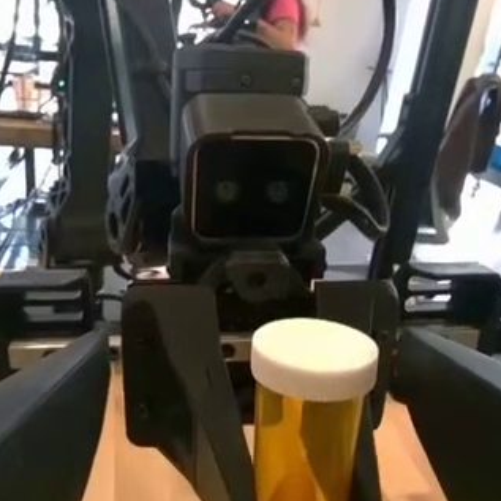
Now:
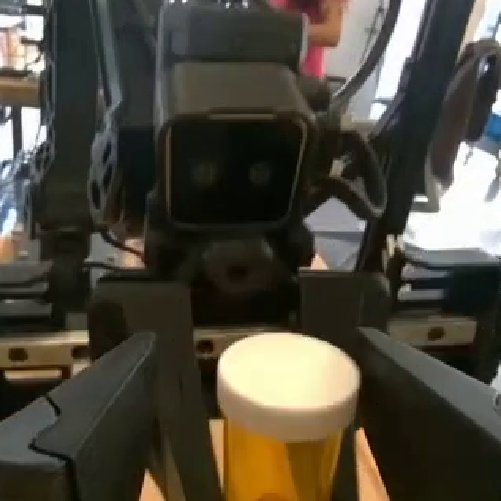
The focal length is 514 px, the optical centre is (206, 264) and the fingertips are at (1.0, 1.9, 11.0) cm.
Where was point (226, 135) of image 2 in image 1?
[247, 154]
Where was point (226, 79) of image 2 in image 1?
[245, 106]
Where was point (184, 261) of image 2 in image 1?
[207, 270]
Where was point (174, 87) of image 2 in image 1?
[198, 113]
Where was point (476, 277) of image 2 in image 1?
[476, 285]
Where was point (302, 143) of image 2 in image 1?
[315, 162]
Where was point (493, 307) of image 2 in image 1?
[494, 317]
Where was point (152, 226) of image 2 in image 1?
[177, 241]
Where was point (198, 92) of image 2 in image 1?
[220, 116]
